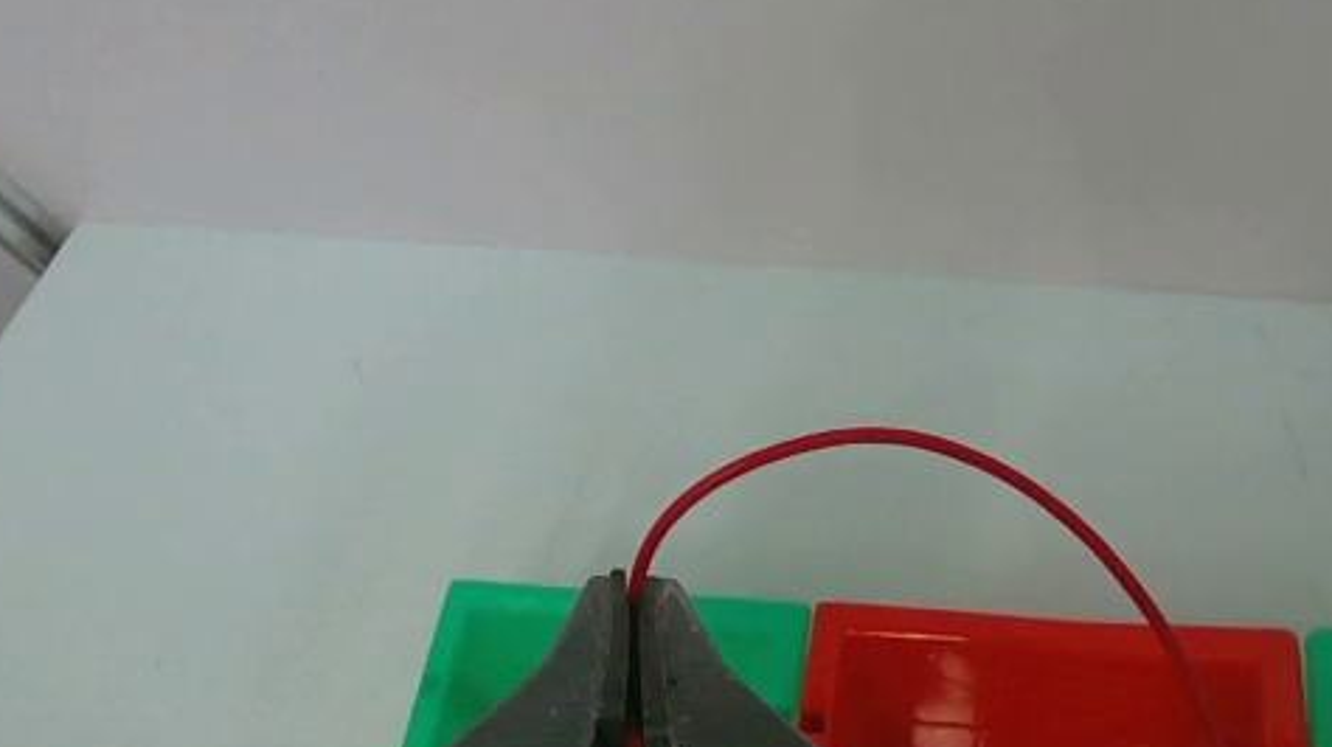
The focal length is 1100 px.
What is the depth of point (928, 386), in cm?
42.5
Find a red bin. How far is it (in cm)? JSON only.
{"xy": [1055, 700], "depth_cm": 29.6}
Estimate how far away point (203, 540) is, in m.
0.52
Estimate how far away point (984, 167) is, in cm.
38.4
